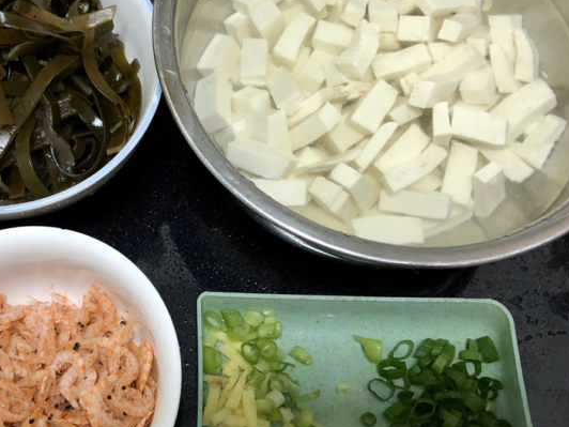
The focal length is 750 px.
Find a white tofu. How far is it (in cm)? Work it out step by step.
Position in the image: (389, 229)
Edges: (351, 225), (423, 232)
Apparent size = sqrt((423 - 351)^2 + (232 - 225)^2) = 72 px
True size: about 3.1 cm
Depth = focal length * true size / apparent size = 750 * 3.1 / 72 = 32.3 cm
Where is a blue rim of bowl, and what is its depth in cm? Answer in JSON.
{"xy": [3, 208], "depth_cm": 31.5}
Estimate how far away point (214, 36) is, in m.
0.36
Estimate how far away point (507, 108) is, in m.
0.34
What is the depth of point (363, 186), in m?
0.33
